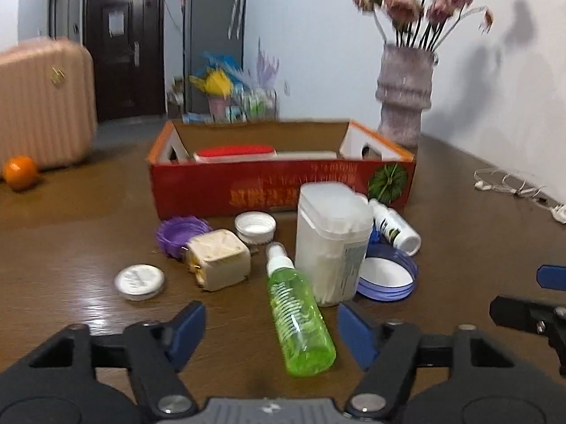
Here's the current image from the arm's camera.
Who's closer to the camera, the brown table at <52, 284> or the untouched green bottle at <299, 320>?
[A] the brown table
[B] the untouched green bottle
B
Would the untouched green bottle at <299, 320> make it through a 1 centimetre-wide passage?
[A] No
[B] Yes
A
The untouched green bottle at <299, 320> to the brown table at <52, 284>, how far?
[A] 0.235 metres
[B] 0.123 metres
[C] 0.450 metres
A
